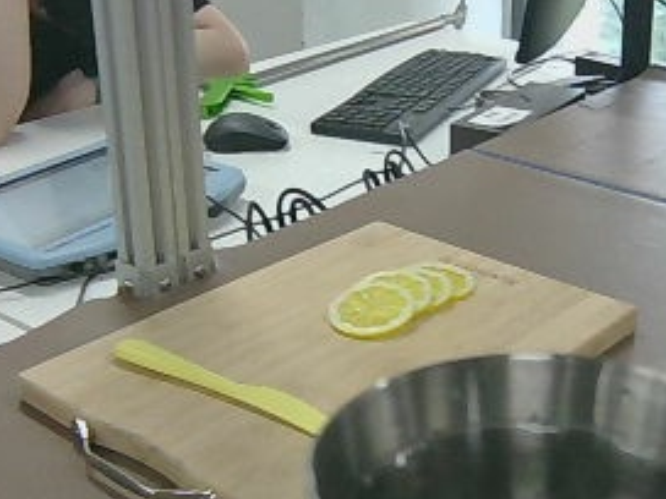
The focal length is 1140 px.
So is pixel (402, 392) further from the camera than 0.4 meters, would you say? True or false? -> False
Estimate how far from the lens pixel (145, 152) is. (in metres) Use a full sentence. -> Pixel (145, 152) has a depth from the camera of 0.78 meters.
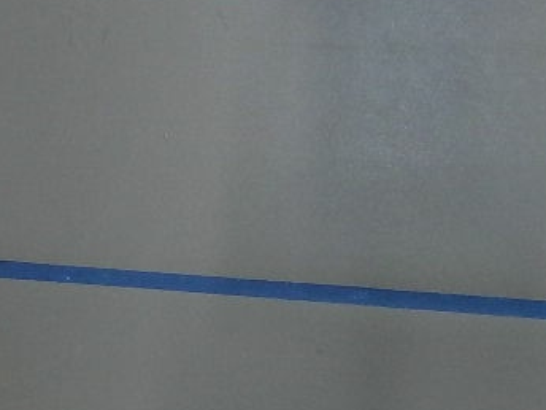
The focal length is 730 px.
So is pixel (103, 307) further from the camera than 1 meter, would you say? True or false? -> False
Estimate how far from the lens pixel (394, 194) is. (in metres) Use a full sentence. -> Pixel (394, 194) has a depth from the camera of 0.42 meters.
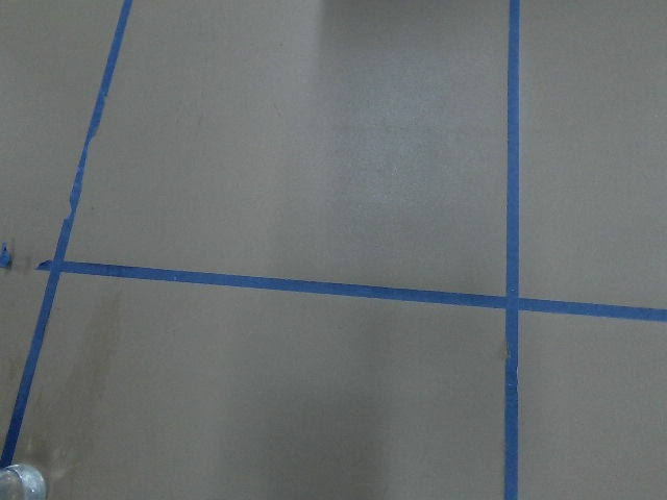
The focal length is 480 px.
So is pixel (521, 28) further from the camera than 0.27 meters, would you say? True or false? -> True
Estimate how far from the lens pixel (352, 373) is. (in metres) Use a full sentence. -> Pixel (352, 373) has a depth from the camera of 0.39 meters.
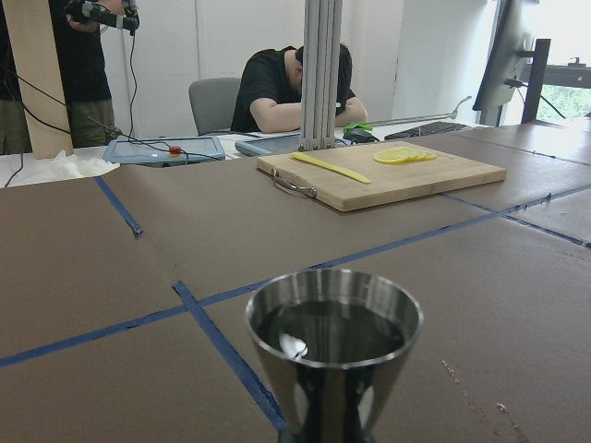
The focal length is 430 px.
So is pixel (442, 251) further from the camera than 0.8 meters, would you say? True or false? -> False
Estimate how far from the lens pixel (291, 244) is. (in metres) Use a full sentence. -> Pixel (291, 244) has a depth from the camera of 0.45 meters.
